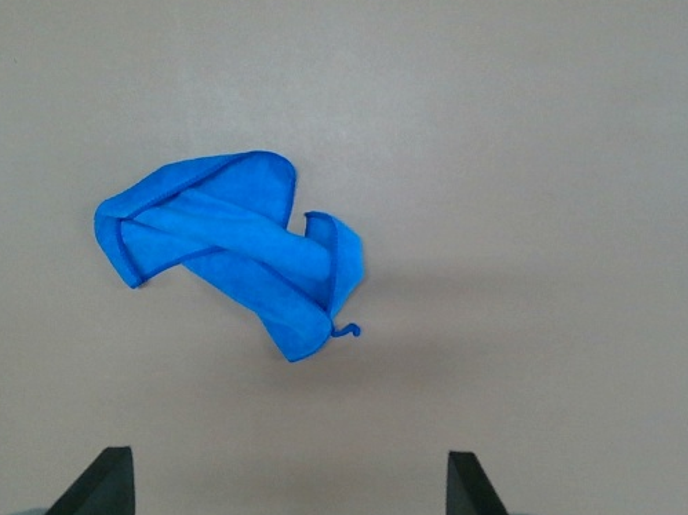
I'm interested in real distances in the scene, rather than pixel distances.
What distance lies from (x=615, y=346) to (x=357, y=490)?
32.0 cm

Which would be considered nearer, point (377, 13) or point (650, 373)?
point (377, 13)

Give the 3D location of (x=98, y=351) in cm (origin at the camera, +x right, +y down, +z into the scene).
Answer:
(-25.9, 10.0, 55.3)

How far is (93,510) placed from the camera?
0.121 metres

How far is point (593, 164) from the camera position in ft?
1.798

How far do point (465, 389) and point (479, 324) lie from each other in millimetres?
72

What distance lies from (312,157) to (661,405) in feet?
1.517

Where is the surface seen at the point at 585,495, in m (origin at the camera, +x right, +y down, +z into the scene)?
(0.269, 0.266, 0.593)

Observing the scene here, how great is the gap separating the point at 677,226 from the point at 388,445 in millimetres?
382

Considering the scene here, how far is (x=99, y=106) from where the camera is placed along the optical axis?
52.3 centimetres

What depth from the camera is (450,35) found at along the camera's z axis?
52.7 centimetres

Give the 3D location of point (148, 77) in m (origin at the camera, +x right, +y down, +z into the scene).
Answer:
(-0.193, -0.177, 0.522)

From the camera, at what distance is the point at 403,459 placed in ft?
1.901

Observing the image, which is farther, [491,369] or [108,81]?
[491,369]

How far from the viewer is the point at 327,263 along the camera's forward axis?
54.0 centimetres

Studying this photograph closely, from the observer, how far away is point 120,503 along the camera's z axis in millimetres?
140

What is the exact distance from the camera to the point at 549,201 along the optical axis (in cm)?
55.1

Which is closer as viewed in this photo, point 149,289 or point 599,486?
point 149,289

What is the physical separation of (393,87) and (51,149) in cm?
34.7

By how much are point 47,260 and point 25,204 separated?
0.061m

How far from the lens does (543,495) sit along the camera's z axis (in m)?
0.591
